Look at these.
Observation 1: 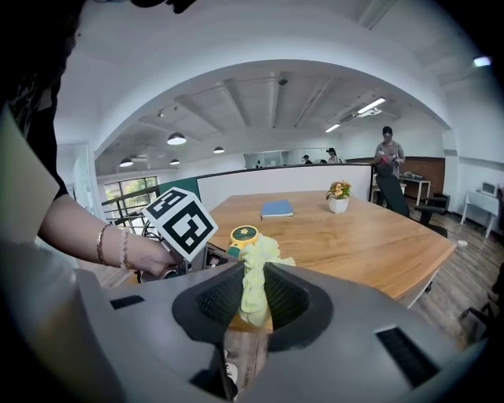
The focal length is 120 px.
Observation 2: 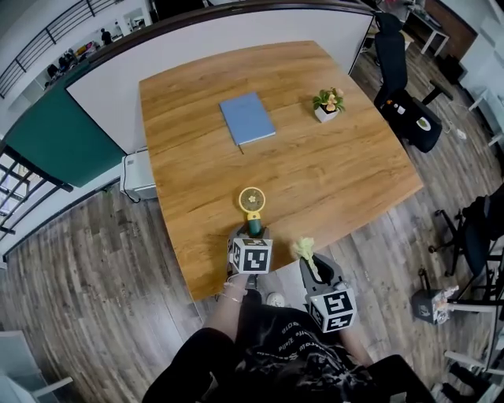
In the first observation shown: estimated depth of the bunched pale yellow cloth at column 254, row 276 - 10.2 cm.
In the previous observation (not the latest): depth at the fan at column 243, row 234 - 32.5 cm.
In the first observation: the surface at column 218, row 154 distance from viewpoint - 558.9 cm.
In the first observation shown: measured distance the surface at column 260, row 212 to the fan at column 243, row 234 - 28.4 cm.
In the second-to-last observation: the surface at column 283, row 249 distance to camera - 30.8 cm.
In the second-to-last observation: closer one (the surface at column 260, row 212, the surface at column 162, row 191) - The surface at column 260, row 212.
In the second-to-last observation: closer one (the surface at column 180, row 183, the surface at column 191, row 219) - The surface at column 191, row 219.
